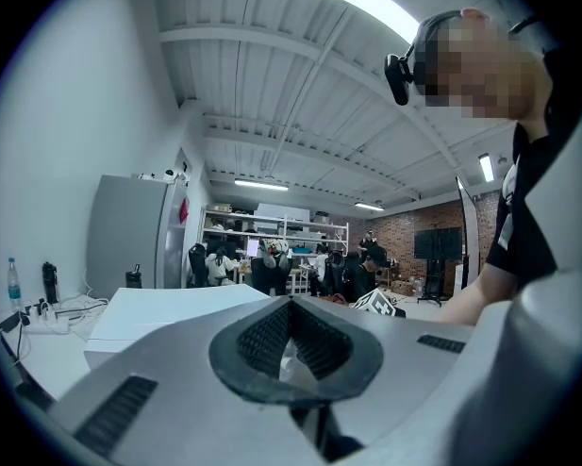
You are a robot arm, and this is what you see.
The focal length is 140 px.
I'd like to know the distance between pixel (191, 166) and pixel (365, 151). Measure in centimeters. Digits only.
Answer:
282.0
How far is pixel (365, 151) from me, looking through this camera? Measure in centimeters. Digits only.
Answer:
217.7
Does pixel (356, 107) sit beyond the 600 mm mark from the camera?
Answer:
Yes.
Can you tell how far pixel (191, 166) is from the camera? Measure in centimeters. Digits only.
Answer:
161.3
